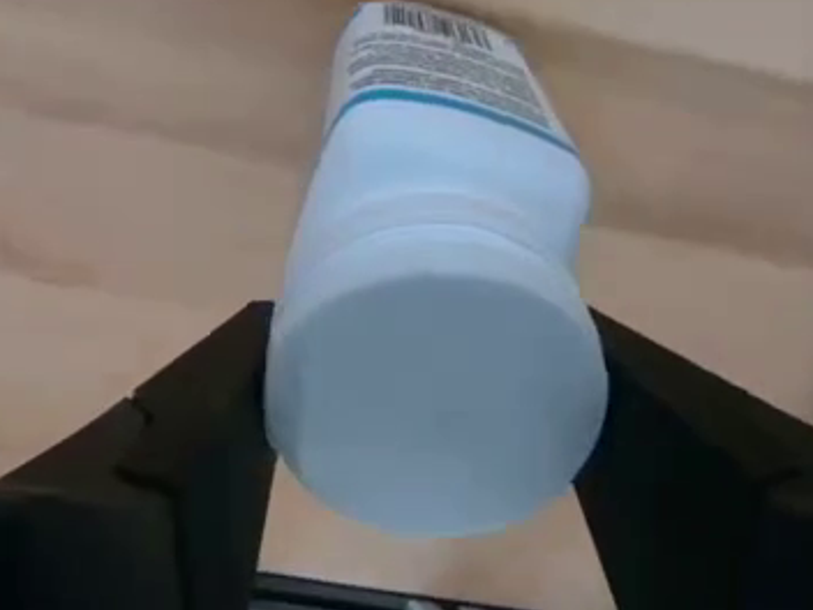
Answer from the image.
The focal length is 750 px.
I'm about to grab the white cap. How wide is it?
Just about 0.037 meters.
